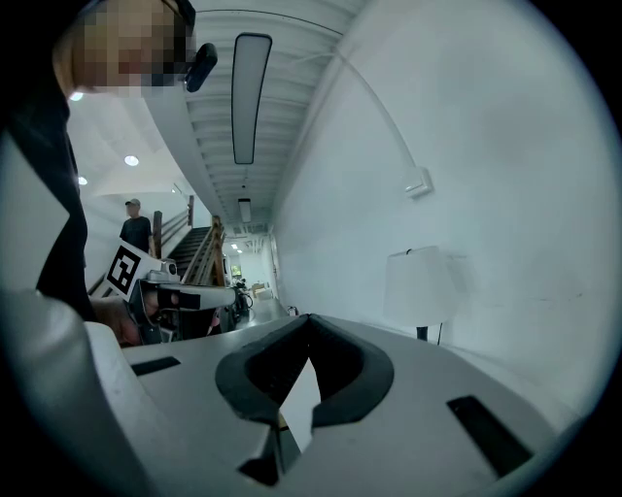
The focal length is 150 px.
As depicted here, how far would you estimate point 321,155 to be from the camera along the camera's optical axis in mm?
1020

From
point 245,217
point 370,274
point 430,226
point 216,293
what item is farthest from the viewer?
point 245,217

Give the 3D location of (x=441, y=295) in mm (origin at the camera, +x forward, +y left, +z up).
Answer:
(257, -302, -118)

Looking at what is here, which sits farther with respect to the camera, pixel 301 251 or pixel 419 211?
pixel 301 251

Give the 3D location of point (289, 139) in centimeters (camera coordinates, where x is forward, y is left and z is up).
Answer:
(153.0, 24.5, 126.0)

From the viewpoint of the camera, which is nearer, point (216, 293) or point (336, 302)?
point (216, 293)

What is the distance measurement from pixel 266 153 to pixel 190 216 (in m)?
3.959

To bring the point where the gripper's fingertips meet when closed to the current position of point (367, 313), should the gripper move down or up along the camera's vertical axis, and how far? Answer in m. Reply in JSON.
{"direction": "down", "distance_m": 0.329}

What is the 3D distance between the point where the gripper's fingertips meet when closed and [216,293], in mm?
138

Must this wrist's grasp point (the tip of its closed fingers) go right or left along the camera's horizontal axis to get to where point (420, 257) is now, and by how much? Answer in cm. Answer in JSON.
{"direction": "right", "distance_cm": 27.0}

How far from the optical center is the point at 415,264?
0.303m

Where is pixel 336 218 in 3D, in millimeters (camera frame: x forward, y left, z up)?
(942, -178, 166)

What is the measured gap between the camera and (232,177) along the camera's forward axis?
2.013 m

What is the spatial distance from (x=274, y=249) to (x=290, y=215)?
1797mm

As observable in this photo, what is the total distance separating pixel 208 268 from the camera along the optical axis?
2119 millimetres

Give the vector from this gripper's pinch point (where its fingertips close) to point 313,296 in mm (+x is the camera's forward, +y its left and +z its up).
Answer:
(1371, -47, -497)

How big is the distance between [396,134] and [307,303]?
172.5 cm

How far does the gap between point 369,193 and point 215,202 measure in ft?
8.793

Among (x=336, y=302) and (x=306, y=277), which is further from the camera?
(x=306, y=277)

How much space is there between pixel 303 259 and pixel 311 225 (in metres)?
0.470

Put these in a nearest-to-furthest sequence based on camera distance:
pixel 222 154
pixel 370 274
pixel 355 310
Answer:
pixel 370 274
pixel 355 310
pixel 222 154

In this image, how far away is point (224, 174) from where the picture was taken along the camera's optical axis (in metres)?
1.895

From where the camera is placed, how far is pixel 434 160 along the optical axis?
1.146ft

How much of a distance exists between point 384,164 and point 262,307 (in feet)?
13.605

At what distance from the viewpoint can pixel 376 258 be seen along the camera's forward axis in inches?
25.98

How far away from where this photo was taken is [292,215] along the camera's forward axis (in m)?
1.886

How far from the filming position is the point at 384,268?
0.618 m
